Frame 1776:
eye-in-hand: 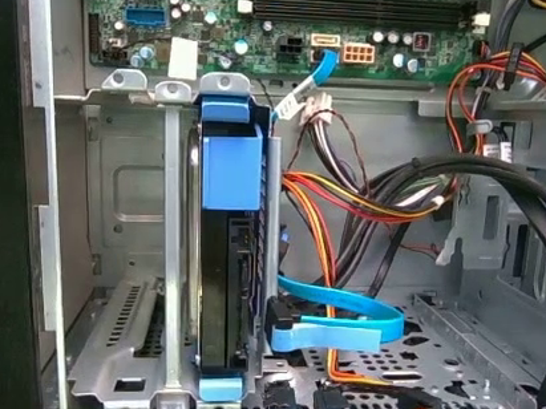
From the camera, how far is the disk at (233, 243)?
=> Around 20.2 cm.
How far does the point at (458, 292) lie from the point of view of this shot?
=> Its depth is about 38.0 cm.
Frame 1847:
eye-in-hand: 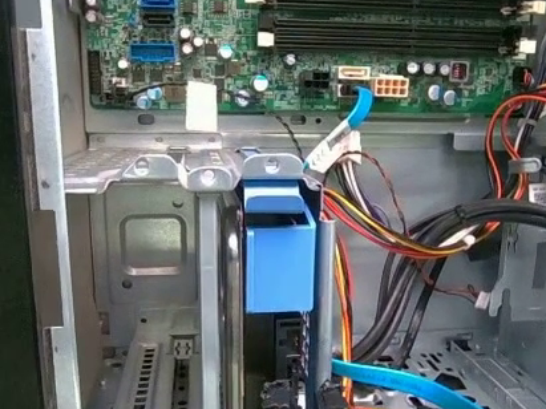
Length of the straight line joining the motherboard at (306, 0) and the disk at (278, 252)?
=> I'd say 17.4 cm.
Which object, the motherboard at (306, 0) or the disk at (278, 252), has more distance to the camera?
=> The motherboard is more distant.
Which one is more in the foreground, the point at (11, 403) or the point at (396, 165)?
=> The closer one is the point at (11, 403).
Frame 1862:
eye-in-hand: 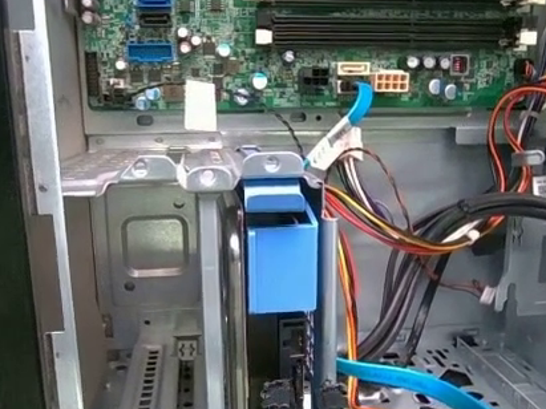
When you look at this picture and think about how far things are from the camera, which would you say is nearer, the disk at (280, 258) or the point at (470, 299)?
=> Going with the disk at (280, 258).
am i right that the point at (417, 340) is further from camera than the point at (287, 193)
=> yep
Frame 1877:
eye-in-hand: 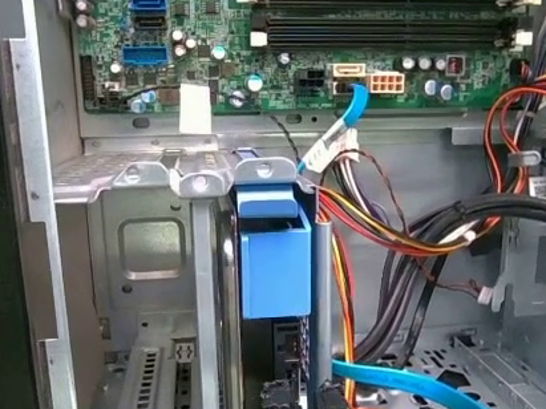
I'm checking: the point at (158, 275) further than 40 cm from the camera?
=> nope
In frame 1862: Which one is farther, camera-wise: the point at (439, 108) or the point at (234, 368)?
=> The point at (439, 108) is more distant.
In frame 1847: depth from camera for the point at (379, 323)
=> The camera is 26.5 cm from the point at (379, 323).
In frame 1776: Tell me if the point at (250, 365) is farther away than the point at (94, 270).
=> nope
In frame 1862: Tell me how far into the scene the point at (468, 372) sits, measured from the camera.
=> 31.2 cm.
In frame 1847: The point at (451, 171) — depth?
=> The depth is 33.1 cm.
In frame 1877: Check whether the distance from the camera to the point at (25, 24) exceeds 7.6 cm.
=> yep
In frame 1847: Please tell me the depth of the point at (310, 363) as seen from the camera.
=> It's about 17.3 cm away.
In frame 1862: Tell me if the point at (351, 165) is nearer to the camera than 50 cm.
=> yep
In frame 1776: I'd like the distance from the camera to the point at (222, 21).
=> Estimated at 32.1 cm.
